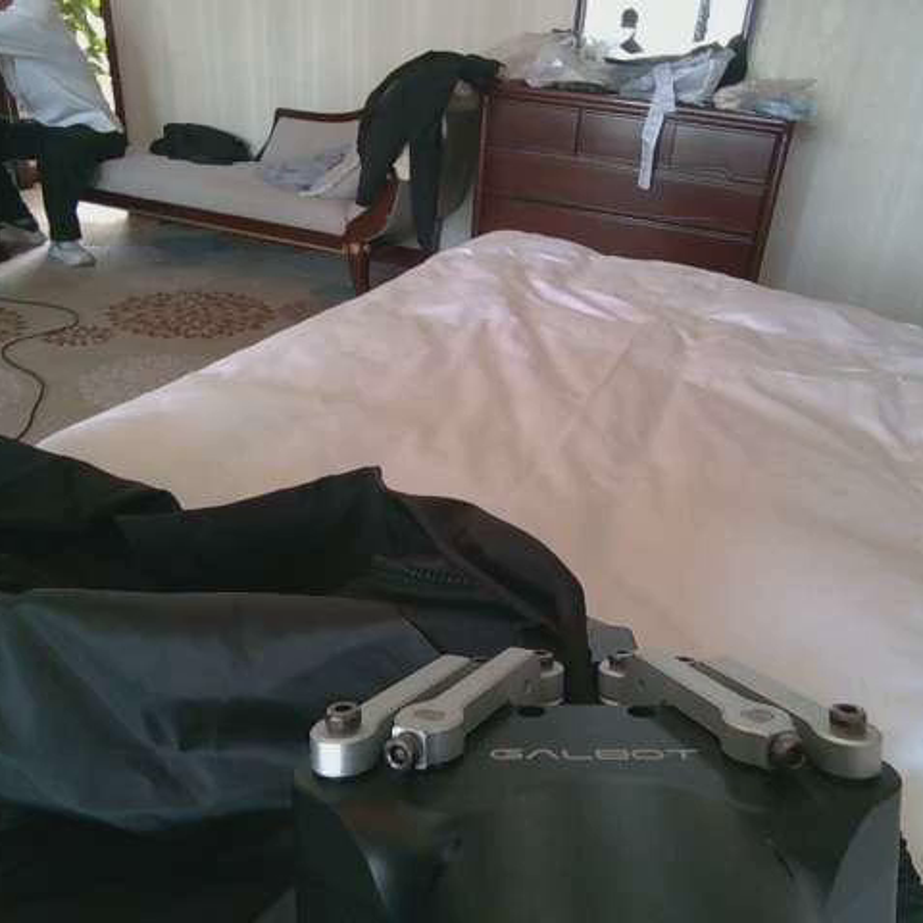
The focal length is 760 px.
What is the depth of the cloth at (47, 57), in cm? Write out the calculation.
Actual span: about 33.7 cm
Endpoints: (12, 92), (72, 35)
Span in the image = sqrt((72 - 12)^2 + (92 - 35)^2) = 83 px
Depth = focal length * actual span / span in the image = 760 * 33.7 / 83 = 308.6 cm
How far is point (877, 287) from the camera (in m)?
3.170
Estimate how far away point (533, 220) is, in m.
3.012
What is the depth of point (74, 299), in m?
2.812
